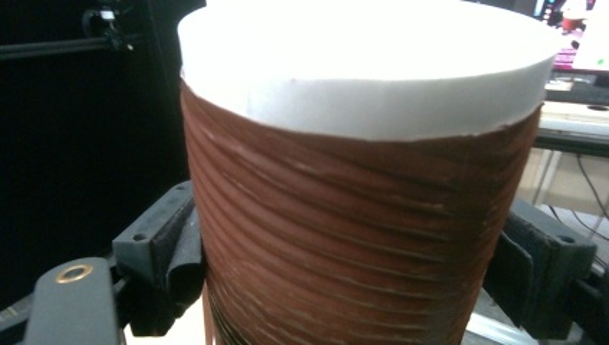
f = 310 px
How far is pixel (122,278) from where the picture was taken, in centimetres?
Around 6.6 cm.
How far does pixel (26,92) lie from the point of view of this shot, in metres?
Roughly 0.827 m from the viewpoint.
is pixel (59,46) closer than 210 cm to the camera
Yes
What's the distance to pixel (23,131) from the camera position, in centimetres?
Roughly 84.4 cm from the viewpoint.
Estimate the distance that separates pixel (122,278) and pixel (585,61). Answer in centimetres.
Approximately 195.3 cm.
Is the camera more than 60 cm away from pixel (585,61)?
Yes
